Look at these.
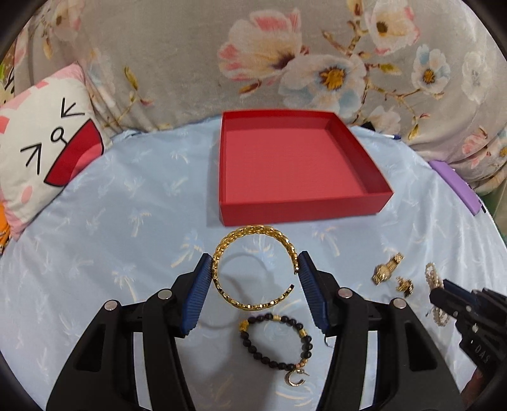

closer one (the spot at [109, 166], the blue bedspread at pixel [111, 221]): blue bedspread at pixel [111, 221]
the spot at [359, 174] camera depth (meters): 0.314
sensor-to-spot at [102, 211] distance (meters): 0.252
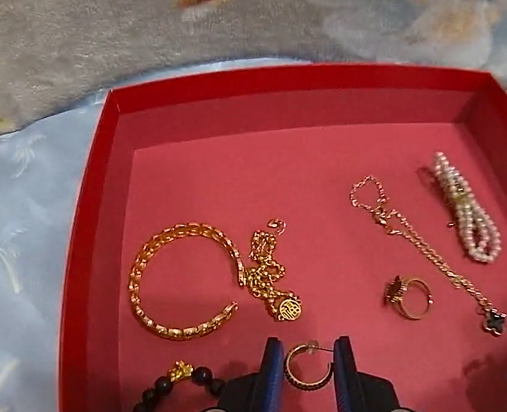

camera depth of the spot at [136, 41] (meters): 0.265
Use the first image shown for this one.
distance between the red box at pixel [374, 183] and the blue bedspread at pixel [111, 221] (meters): 0.420
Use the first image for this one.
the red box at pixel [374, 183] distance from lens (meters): 0.272
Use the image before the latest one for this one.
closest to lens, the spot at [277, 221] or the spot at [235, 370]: spot at [235, 370]
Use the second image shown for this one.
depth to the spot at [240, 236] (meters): 0.191
